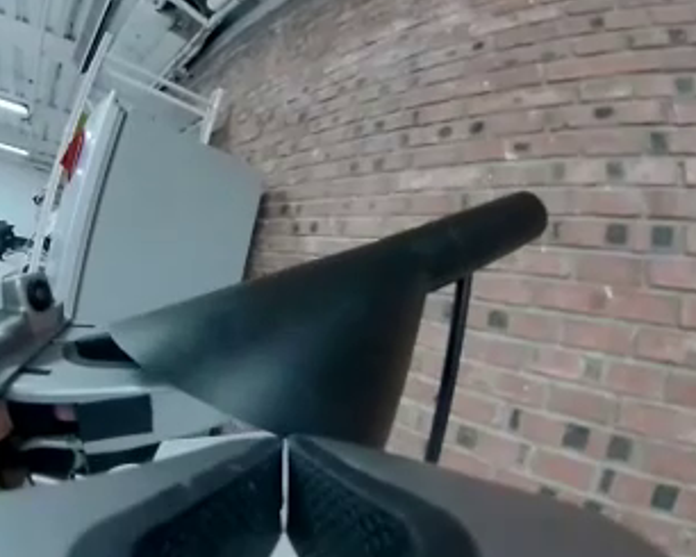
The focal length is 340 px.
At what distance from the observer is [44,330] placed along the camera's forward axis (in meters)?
0.130

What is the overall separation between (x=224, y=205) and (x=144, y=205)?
25.1 cm

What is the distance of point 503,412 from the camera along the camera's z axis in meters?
0.614

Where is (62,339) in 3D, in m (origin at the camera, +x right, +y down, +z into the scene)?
(-0.142, 0.034, 0.135)

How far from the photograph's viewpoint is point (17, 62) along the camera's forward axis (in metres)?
2.043

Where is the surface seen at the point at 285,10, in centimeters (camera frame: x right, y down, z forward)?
(-25.9, -129.3, 135.1)

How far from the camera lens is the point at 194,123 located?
1.524m

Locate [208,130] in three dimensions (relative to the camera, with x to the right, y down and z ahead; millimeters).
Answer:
(-635, -688, 1405)

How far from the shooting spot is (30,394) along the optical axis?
0.311 ft

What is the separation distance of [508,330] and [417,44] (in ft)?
2.614

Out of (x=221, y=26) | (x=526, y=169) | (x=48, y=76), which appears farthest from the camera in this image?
(x=48, y=76)

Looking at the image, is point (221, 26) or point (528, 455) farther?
point (221, 26)

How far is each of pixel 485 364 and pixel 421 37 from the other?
0.870m

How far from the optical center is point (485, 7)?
2.420ft

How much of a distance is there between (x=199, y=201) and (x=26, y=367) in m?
0.892

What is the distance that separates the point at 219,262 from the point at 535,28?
1.055 meters

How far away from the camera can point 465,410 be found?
0.660m

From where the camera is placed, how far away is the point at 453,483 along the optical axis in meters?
0.082

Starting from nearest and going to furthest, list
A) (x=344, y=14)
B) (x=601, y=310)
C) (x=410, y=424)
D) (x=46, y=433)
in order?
(x=46, y=433)
(x=601, y=310)
(x=410, y=424)
(x=344, y=14)

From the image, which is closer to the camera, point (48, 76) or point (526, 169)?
point (526, 169)

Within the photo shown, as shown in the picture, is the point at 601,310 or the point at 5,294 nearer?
the point at 5,294

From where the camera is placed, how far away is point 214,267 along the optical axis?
0.984 metres

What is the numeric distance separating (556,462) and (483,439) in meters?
0.139
